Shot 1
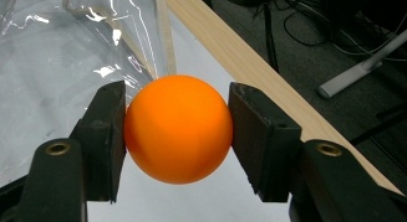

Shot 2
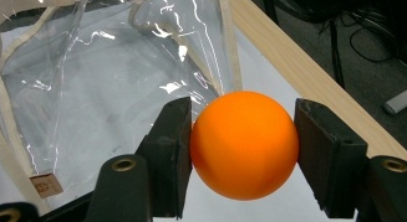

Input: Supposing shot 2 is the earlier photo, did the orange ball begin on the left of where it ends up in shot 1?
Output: No.
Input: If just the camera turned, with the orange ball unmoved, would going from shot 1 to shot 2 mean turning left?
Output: Yes.
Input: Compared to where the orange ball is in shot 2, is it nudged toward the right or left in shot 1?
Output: Left.
